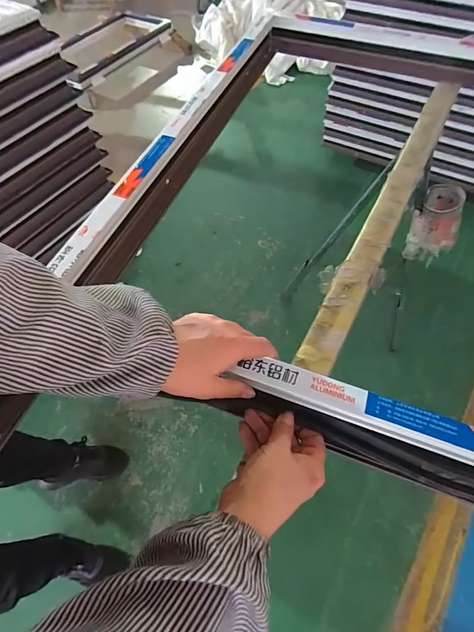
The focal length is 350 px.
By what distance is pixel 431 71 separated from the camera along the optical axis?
818 millimetres

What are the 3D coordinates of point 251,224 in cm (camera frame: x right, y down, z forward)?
(6.9, -43.8, 170.0)

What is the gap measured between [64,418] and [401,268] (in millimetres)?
1401

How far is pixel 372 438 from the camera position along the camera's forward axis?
0.337 metres

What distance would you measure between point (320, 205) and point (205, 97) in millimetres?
1184

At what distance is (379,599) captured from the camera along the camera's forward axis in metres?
0.907

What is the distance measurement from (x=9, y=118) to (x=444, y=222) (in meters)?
1.388

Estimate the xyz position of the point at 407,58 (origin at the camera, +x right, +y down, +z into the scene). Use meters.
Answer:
(0.383, -0.579, 0.796)

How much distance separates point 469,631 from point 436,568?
13.1cm

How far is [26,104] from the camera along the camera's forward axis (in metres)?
1.192

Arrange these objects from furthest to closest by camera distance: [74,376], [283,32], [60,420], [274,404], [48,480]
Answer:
[60,420], [48,480], [283,32], [274,404], [74,376]

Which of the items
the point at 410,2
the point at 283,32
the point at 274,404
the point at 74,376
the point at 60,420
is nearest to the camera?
the point at 74,376

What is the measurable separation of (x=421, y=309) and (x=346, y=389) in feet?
4.054

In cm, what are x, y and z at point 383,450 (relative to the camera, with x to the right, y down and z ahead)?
(13.8, 12.6, 33.3)

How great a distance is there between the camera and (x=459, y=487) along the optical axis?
12.34 inches

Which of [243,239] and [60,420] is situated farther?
[243,239]

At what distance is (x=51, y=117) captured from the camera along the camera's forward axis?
1.245 meters

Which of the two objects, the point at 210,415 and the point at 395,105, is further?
the point at 395,105

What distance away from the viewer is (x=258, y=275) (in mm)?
1543

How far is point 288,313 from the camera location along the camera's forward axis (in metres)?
1.361

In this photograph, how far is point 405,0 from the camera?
126.8 cm

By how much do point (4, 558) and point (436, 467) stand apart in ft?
2.592

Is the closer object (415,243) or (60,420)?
(415,243)
